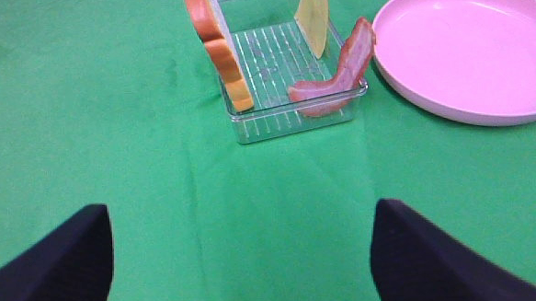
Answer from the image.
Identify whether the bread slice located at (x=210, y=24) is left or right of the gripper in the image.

Compared with the jaws, the bread slice located at (x=210, y=24) is off to the left.

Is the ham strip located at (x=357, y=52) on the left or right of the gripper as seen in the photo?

The ham strip located at (x=357, y=52) is positioned to the gripper's right.

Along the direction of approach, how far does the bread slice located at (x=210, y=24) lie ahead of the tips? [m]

Projected onto the approach axis, the distance from the fingertips to the bread slice located at (x=210, y=24) comes to 0.288 m.

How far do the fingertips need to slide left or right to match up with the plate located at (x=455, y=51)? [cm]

The horizontal offset in the image from the tool tip to the plate located at (x=455, y=51) is 23.6 cm right.

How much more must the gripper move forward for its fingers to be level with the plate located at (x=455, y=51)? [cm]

The approach depth from the fingertips to the plate located at (x=455, y=51) is about 37.6 cm.

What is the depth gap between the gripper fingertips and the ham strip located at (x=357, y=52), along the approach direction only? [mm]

Depth-wise, along the approach, the ham strip located at (x=357, y=52) lies in front of the fingers by 313 mm.

